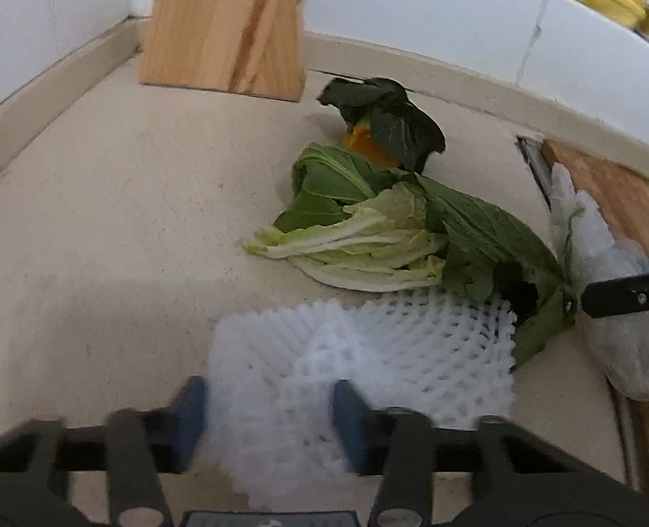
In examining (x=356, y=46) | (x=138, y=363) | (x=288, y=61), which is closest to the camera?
(x=138, y=363)

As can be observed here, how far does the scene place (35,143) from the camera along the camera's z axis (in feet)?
0.921

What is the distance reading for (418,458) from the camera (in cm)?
7.9

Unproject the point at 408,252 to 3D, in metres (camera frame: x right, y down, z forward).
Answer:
(0.043, -0.006, 0.221)

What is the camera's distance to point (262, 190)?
0.915 ft

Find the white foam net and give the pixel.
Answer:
(359, 349)

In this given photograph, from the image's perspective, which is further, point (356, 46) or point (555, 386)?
point (356, 46)

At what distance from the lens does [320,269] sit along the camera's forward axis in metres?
0.228

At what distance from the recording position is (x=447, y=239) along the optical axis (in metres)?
0.214

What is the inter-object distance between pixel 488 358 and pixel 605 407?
10.5 centimetres

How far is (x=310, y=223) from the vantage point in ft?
0.766

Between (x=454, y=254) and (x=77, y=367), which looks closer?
(x=77, y=367)

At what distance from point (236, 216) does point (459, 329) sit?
142mm

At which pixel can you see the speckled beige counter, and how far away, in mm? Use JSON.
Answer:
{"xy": [77, 244], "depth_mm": 221}

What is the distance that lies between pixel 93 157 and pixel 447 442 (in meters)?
0.294

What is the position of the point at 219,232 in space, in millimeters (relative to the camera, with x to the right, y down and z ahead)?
(-60, -18, 246)

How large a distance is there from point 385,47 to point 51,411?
1.446 feet

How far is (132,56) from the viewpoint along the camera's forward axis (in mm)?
414

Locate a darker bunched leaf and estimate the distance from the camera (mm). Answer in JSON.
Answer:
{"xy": [390, 122], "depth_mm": 283}

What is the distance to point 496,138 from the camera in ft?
1.335
